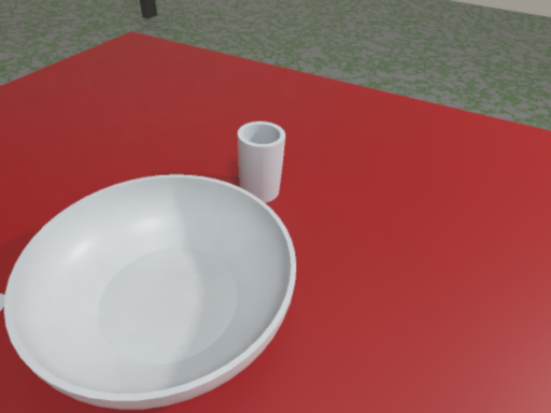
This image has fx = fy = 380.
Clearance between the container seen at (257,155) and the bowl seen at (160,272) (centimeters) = 3.6
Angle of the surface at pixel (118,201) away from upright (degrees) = 13
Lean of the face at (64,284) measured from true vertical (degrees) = 50
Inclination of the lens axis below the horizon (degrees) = 42
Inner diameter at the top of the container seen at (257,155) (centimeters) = 3.2
